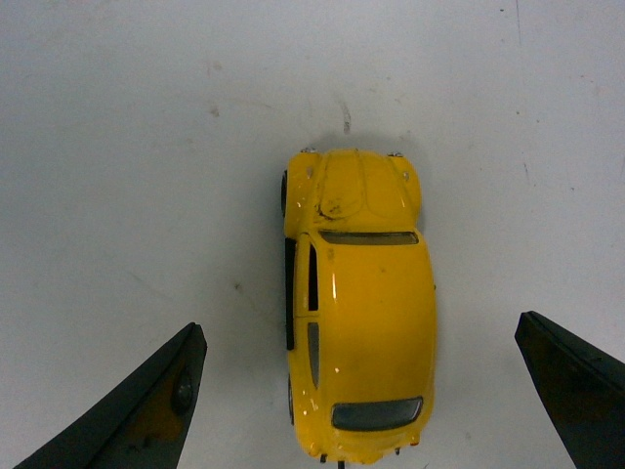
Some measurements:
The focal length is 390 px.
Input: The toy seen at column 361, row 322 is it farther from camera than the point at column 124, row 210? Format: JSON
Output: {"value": false}
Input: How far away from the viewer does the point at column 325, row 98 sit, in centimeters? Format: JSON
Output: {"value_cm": 15.1}
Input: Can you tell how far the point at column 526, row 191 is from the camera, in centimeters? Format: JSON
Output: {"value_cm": 17.0}
